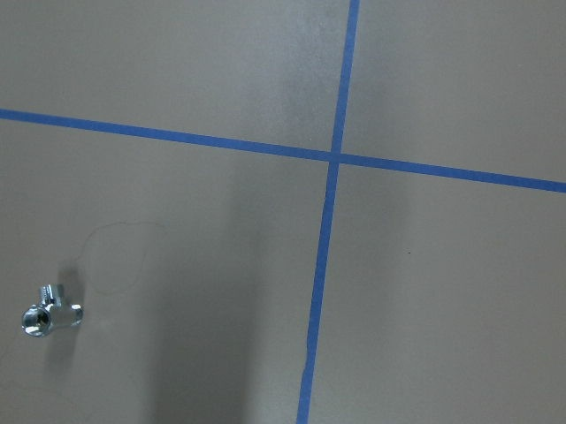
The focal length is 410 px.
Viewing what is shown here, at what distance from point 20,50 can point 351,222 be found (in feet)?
1.275

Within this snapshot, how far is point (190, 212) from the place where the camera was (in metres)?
0.399

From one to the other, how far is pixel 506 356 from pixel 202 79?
39.7cm

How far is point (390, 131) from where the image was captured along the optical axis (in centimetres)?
41.0

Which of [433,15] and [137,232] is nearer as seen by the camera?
[137,232]

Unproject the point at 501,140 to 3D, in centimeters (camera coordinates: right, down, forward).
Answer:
(21.8, -7.0, 40.7)

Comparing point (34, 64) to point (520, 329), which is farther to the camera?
point (34, 64)

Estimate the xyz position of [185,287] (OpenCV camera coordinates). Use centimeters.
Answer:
(-9.3, 7.3, 38.7)

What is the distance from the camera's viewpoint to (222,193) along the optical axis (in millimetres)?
402

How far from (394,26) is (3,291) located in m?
0.471

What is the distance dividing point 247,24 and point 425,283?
0.321 meters

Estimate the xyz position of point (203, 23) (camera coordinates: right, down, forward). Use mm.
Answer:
(-84, -198, 432)

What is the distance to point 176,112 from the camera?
0.416m

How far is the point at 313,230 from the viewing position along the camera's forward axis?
39.4 cm

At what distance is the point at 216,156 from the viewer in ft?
1.338

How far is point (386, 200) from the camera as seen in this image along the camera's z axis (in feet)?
1.307

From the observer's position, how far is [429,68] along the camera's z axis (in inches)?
16.53

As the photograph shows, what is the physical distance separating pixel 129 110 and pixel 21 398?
0.954ft

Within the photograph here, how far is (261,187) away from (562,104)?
31.7cm

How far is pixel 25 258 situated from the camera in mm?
393
